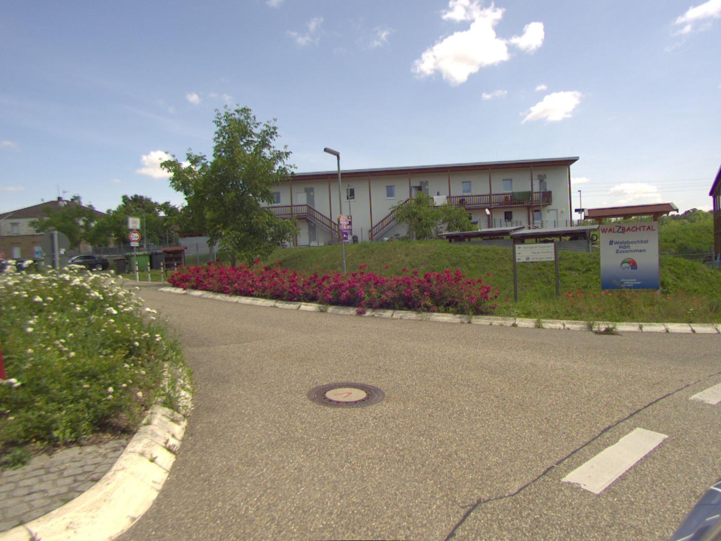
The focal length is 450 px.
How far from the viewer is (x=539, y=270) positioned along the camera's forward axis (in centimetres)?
1411

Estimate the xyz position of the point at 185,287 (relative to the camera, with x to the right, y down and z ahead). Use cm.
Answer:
(-649, 60, 1668)

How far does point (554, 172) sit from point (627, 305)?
111 ft

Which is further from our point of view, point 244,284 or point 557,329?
point 244,284

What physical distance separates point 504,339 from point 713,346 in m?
3.52

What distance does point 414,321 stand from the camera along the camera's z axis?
1032 cm

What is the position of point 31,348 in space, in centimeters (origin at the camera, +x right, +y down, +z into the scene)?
(-310, 71, 426)

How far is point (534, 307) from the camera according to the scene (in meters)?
10.6

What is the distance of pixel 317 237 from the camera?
42.1m

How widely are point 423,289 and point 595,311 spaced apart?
399cm

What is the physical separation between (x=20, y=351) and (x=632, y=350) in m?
8.31

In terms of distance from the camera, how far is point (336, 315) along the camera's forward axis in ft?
37.1

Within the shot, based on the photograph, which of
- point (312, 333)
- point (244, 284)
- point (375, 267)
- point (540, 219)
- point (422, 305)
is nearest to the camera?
point (312, 333)

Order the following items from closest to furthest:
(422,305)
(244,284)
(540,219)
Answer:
(422,305) < (244,284) < (540,219)

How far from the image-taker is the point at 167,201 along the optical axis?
32.7m

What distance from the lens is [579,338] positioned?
834cm

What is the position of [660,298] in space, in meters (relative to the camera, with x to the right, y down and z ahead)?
(7.33, 0.65, 10.87)

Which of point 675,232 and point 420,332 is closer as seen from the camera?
point 420,332

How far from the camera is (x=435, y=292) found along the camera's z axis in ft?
37.3

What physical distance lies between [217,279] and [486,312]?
9.81m

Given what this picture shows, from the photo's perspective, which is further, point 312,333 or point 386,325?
point 386,325

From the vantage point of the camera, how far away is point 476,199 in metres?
41.2

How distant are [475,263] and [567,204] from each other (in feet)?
99.4
